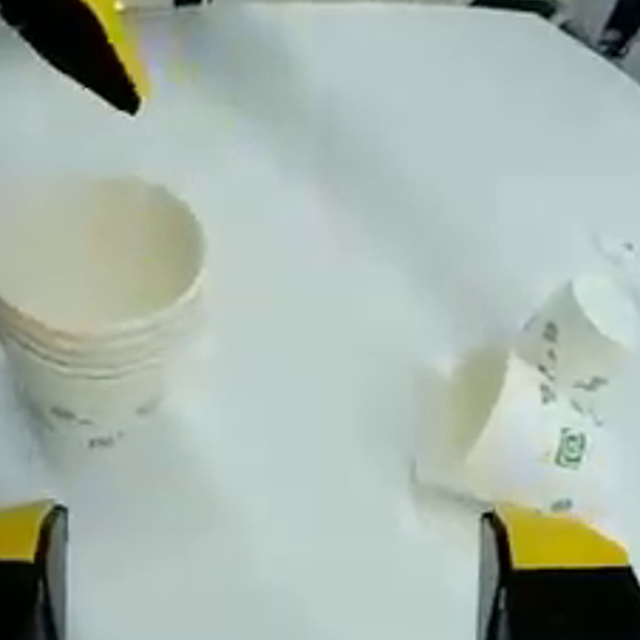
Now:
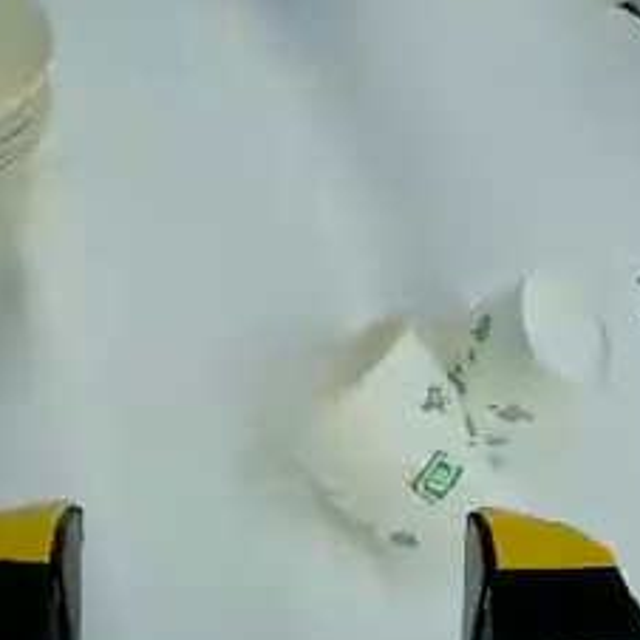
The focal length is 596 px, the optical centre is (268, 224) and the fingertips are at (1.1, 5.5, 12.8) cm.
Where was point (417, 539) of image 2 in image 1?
[568, 503]
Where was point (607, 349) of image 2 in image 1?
out of view
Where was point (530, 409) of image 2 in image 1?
[604, 375]
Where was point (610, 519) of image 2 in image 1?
out of view
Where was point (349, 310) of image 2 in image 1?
[429, 347]
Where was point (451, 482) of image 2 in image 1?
[581, 448]
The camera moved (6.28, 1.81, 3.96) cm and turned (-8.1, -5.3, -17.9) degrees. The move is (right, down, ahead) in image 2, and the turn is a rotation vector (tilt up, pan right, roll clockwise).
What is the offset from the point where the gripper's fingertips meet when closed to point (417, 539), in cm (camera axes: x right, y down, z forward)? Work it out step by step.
Match in image 1: (568, 503)
Lens distortion: too large to triangulate
Depth ~ 18.9 cm
Right of the camera ~ 5.4 cm
Down from the camera ~ 11.4 cm
From the fingertips = (right, down, depth) - fingertips = (5.4, 11.4, 18.9) - (1.1, 5.5, 12.8) = (4.3, 5.9, 6.1) cm
Would closing now pinch that exact spot? no
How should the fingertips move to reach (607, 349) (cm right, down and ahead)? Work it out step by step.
Match in image 1: out of view, so can't triangulate
Depth ~ 21.9 cm
Right of the camera ~ 14.3 cm
Down from the camera ~ 5.3 cm
From the fingertips = (right, down, depth) - fingertips = (14.3, 5.3, 21.9) - (1.1, 5.5, 12.8) = (13.2, -0.2, 9.1) cm
Would closing now pinch that exact spot? no
